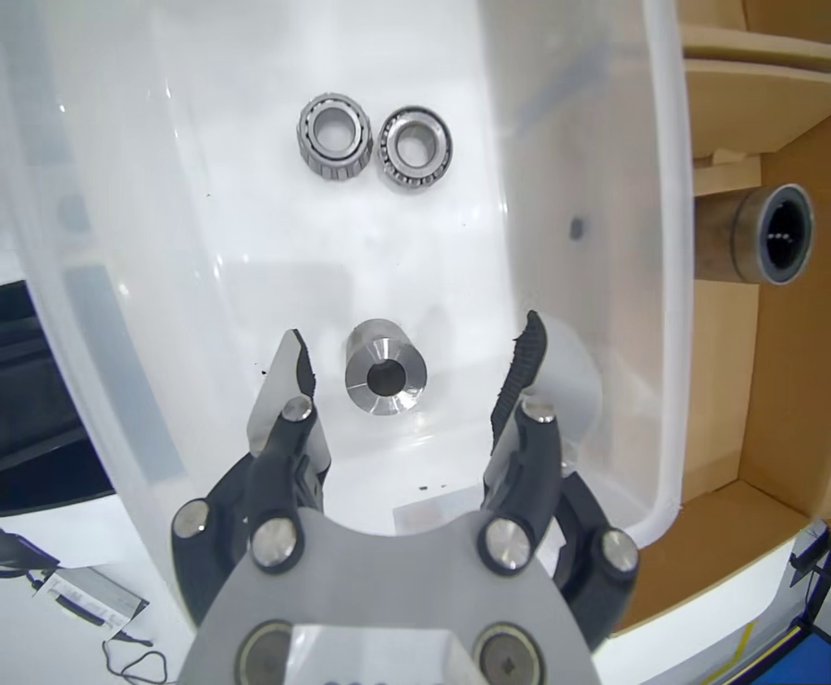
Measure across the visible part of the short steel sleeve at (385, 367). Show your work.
Real span ≈ 3.6 cm
Opposite edges: (346, 367), (426, 367)
Apparent span = 426 − 346 = 80 px
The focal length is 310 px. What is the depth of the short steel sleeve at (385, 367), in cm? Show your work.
Depth = focal length × real span ÷ apparent span = 310 × 3.6 ÷ 80 = 13.9 cm
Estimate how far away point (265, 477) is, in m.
0.071
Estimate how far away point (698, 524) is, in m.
0.232
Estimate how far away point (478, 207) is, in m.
0.179
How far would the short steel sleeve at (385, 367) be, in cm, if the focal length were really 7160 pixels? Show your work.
Depth = focal length × real span ÷ apparent span = 7160 × 3.6 ÷ 80 = 322.2 cm
